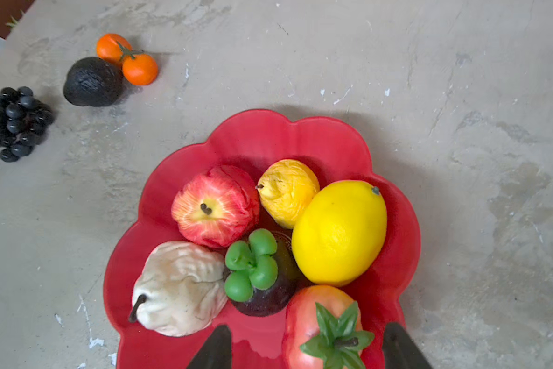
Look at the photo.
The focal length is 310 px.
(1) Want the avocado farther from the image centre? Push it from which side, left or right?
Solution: Right
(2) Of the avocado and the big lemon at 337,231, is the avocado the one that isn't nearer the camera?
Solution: Yes
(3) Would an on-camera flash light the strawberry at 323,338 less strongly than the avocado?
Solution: No
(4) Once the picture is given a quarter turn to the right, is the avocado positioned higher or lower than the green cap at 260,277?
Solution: Higher
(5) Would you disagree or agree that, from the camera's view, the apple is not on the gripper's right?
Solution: Agree
